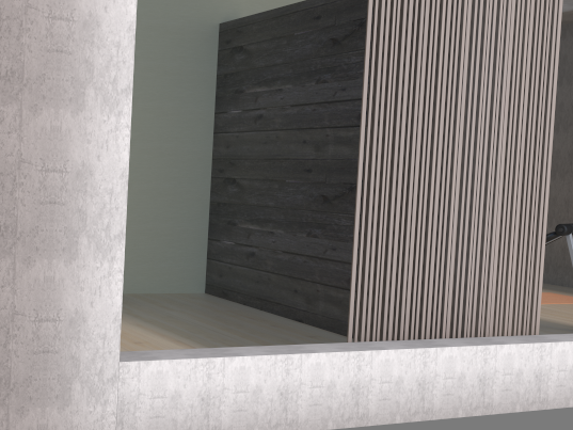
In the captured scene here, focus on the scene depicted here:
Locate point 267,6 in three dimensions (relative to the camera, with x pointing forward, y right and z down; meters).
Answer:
(7.71, -0.16, -1.69)

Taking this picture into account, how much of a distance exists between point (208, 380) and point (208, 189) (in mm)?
4169

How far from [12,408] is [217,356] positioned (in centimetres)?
76

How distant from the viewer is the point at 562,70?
10.1m

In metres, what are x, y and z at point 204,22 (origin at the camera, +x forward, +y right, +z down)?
(7.45, -0.64, -1.51)

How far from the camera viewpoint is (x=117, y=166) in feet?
10.6

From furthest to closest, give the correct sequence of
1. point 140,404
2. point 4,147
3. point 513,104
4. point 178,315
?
point 178,315
point 513,104
point 140,404
point 4,147

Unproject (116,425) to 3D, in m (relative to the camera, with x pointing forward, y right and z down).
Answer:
(3.30, -0.60, 0.74)

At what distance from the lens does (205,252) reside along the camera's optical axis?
7.56 metres

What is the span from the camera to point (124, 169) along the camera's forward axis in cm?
326

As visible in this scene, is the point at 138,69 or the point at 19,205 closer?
the point at 19,205

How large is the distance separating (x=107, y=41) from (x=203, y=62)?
4.30 m

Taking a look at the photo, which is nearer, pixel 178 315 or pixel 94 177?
pixel 94 177

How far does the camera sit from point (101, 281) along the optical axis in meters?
3.24

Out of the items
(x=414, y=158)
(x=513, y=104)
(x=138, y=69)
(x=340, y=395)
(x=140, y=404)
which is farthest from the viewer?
(x=138, y=69)

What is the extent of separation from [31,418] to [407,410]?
1.57 meters

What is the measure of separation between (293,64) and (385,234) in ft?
8.71

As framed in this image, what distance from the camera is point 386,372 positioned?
152 inches

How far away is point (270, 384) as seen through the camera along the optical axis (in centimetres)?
360

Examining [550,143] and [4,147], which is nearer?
[4,147]

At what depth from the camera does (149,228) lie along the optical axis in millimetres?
7318

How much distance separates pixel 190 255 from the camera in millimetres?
7501

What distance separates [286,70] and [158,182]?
1.47m
